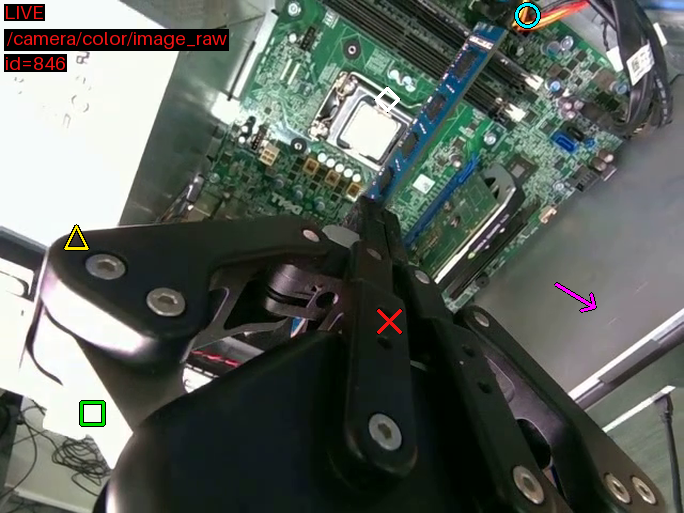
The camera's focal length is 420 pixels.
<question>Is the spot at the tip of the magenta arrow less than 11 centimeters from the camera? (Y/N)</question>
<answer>N</answer>
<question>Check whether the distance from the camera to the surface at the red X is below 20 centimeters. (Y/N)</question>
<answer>Y</answer>
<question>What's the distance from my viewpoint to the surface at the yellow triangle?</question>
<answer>approx. 7.5 centimeters</answer>
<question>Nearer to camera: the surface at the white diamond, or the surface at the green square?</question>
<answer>the surface at the green square</answer>
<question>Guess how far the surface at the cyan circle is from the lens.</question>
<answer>approx. 23.5 centimeters</answer>
